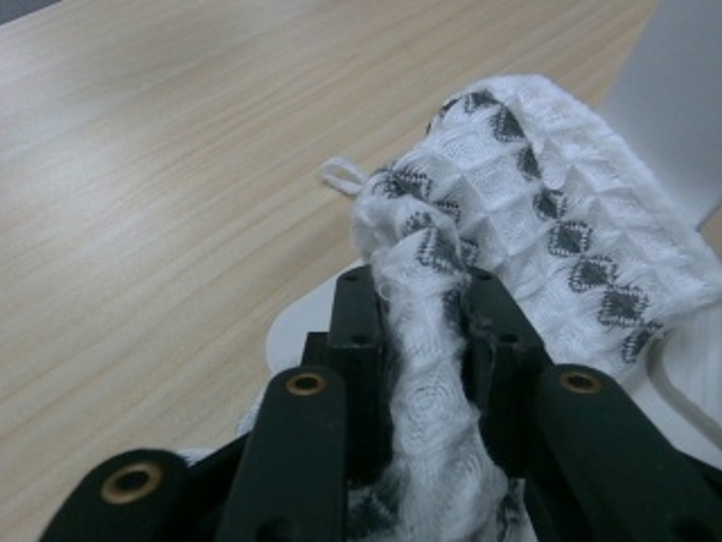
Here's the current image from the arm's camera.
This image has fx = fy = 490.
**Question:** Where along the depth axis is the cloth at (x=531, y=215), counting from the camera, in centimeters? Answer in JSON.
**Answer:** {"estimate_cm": 10}

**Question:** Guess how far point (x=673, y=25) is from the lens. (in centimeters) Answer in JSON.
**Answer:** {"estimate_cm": 10}

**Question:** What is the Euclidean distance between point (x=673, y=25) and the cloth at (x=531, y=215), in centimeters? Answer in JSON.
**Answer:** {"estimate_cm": 5}

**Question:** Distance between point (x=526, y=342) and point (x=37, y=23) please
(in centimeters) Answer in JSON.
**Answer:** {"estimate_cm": 33}

